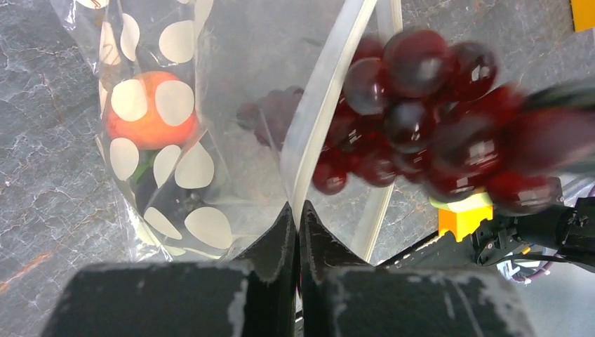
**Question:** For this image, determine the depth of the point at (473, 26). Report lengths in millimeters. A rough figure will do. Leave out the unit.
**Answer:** 407

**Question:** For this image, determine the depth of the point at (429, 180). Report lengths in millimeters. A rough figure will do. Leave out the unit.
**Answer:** 113

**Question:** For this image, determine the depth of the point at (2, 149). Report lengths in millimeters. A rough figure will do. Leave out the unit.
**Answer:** 234

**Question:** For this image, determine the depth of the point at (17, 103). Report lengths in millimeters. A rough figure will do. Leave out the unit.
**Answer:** 236

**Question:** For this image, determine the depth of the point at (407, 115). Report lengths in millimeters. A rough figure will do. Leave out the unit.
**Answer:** 107

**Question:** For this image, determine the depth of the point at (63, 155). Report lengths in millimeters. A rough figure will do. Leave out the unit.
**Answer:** 249

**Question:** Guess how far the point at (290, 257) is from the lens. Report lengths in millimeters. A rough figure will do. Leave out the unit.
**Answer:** 84

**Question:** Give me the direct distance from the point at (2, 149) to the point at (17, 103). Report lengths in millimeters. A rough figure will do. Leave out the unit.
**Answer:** 38

